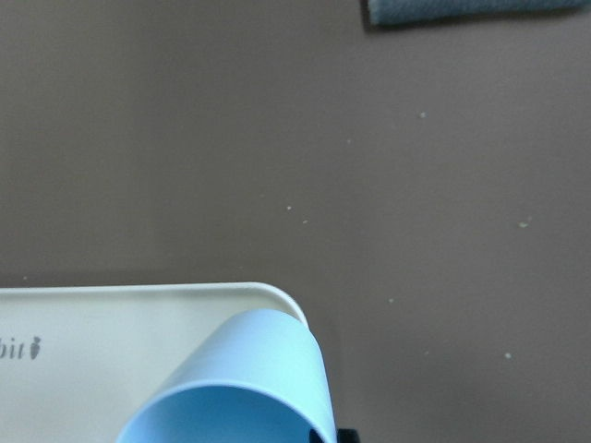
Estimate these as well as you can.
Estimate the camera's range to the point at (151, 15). ~10.5 inches.
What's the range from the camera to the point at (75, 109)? ~11.0 inches.
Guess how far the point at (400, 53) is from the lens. ~9.6 inches.
